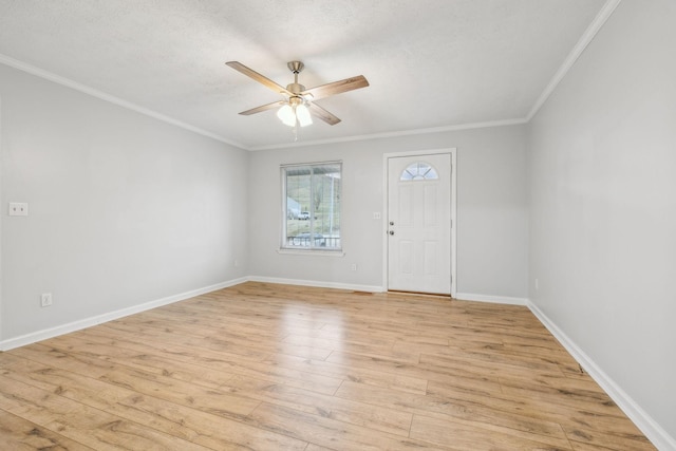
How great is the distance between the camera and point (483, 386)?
78.4 inches

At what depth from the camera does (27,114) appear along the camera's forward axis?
2.68 m

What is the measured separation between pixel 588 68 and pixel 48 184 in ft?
15.7

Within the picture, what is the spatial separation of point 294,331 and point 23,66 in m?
3.48

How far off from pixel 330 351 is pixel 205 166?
3.52 m

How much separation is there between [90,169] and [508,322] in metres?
4.86

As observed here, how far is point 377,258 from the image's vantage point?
4.71 m

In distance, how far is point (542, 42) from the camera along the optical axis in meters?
2.28

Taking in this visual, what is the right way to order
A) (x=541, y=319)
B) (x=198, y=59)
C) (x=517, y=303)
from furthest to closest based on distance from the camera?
(x=517, y=303) > (x=541, y=319) > (x=198, y=59)

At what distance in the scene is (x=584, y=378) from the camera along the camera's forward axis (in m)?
2.08

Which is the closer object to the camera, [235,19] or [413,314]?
[235,19]

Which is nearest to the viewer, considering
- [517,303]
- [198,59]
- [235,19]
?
[235,19]

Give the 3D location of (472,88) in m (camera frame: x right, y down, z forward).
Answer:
(1.41, -1.44, 3.06)

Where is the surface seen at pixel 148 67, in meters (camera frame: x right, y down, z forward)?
(-1.73, -1.45, 2.68)

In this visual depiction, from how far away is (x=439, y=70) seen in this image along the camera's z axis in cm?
270

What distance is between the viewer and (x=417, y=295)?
14.6 feet

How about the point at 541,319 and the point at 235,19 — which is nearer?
the point at 235,19

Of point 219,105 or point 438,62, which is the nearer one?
point 438,62

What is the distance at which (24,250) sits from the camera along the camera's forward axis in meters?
2.65

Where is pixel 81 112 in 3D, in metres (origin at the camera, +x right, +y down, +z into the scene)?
(-2.68, -1.18, 3.07)

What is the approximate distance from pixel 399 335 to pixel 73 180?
3.67m

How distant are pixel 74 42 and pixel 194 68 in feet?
2.82

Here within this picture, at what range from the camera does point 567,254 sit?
257cm
